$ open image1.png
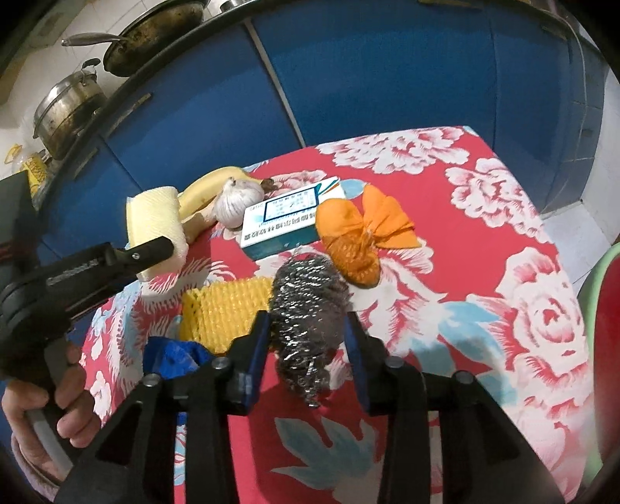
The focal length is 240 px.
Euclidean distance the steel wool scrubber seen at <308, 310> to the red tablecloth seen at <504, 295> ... 120 mm
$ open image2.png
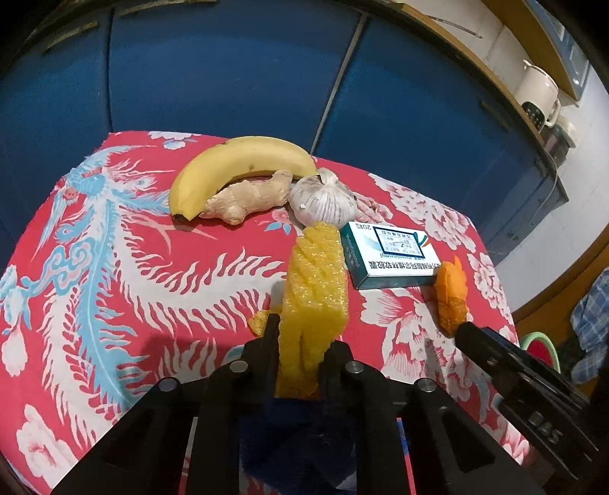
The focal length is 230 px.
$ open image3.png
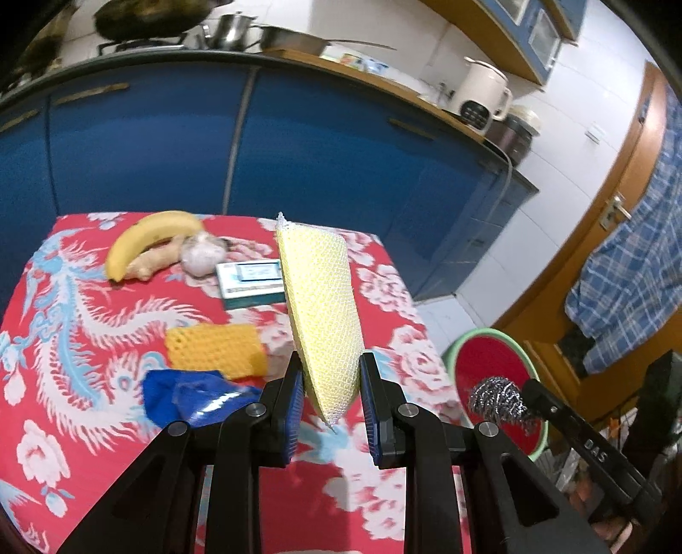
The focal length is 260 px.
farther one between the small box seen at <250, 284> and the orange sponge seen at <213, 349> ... the small box
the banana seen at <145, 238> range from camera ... 248 mm
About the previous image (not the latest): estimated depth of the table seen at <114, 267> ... 124 mm
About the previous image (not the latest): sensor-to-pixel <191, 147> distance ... 225 mm
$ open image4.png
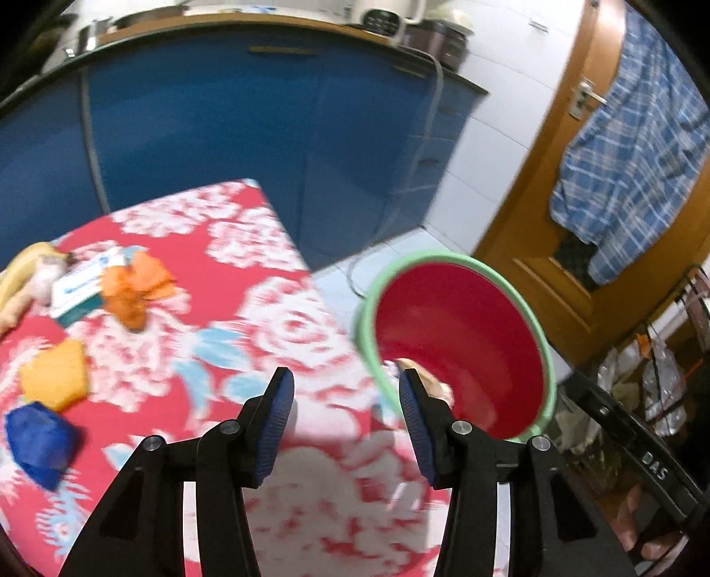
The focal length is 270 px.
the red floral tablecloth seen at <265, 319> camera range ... 207 mm
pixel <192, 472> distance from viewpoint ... 61 mm
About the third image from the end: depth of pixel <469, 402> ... 129 mm
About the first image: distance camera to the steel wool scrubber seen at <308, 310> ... 118 mm
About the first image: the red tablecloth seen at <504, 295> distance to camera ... 108 mm
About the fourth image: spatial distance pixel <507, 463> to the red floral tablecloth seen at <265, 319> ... 188 mm
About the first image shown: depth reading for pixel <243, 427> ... 115 mm
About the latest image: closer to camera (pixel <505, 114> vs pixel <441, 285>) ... pixel <441, 285>
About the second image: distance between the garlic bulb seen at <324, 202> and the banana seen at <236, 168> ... 81 mm
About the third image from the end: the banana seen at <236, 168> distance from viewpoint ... 183 mm
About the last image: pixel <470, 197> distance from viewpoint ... 1088 mm
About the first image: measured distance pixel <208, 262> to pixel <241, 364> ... 163 mm
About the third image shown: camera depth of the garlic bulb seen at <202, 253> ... 253 mm
